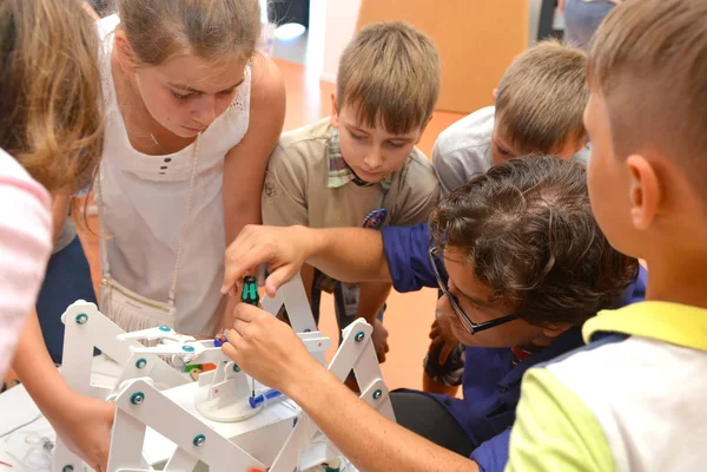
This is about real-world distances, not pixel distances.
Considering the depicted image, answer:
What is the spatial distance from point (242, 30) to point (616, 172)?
70cm

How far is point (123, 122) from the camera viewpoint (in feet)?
4.10

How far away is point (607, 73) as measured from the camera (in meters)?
0.58

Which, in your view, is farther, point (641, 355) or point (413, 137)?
point (413, 137)

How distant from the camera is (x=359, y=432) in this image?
0.84 metres

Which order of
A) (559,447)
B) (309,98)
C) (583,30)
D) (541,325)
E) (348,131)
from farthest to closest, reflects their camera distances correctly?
(309,98) > (583,30) > (348,131) > (541,325) > (559,447)

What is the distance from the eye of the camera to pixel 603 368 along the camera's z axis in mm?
552

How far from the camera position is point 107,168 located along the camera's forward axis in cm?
136

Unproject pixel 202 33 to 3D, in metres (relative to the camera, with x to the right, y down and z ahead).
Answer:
(-0.23, -0.30, 1.05)

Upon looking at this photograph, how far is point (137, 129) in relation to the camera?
129cm

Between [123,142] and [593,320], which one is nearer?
[593,320]

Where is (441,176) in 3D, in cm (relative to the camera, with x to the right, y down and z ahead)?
(18, -12, 143)

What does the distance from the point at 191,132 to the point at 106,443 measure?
0.53m

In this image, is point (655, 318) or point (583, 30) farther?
point (583, 30)

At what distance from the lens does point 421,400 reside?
1227 millimetres

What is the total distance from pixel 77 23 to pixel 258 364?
1.51 ft

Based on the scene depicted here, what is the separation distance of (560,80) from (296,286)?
62 cm

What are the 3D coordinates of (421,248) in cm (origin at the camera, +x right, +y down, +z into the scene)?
(12, 2, 121)

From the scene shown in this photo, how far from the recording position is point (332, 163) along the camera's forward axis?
1.32 metres

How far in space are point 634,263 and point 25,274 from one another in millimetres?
754

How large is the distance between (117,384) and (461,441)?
21.3 inches

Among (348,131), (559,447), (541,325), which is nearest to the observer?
(559,447)

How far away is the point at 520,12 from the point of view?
115 inches
